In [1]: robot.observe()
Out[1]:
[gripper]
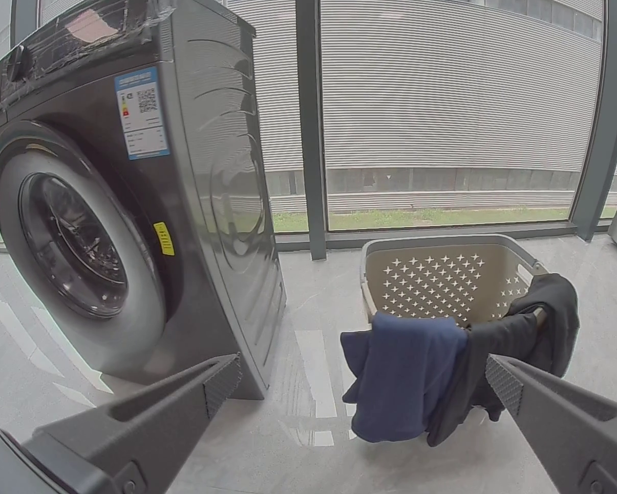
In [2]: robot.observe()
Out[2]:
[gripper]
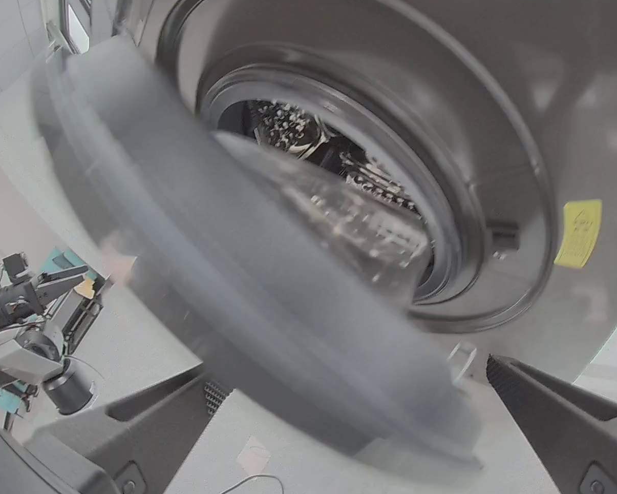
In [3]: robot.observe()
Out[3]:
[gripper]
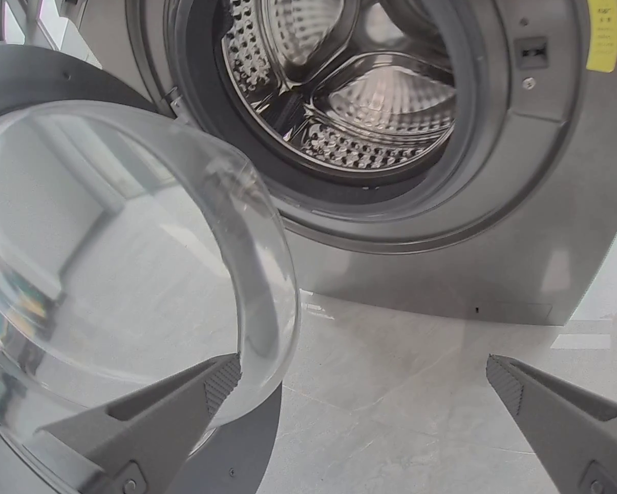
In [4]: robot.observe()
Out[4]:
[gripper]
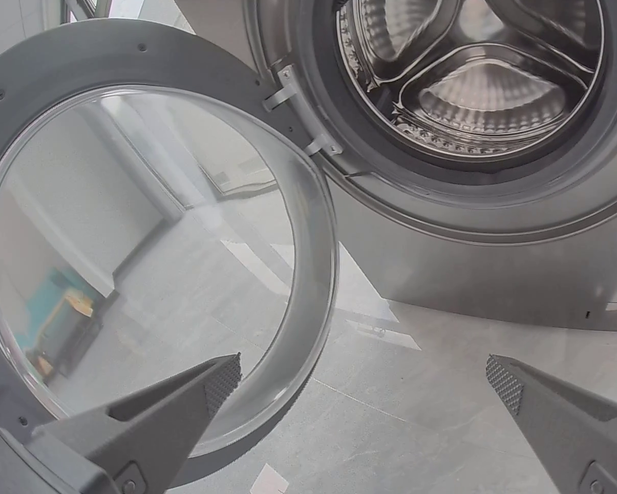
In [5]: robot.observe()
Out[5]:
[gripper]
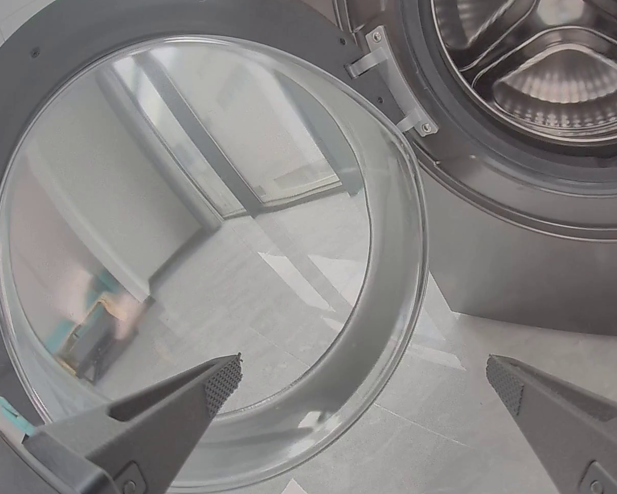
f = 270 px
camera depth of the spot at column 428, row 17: 0.182 m.
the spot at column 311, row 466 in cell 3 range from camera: 0.439 m.
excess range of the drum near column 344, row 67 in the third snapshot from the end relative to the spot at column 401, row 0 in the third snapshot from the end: 0.156 m.
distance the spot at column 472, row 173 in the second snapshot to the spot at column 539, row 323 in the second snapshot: 0.162 m.
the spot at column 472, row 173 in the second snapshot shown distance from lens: 0.121 m.
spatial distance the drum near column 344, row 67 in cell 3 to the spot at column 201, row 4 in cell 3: 0.335 m.
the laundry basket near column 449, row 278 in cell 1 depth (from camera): 0.601 m.
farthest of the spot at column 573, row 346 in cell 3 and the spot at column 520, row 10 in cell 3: The spot at column 573, row 346 in cell 3.
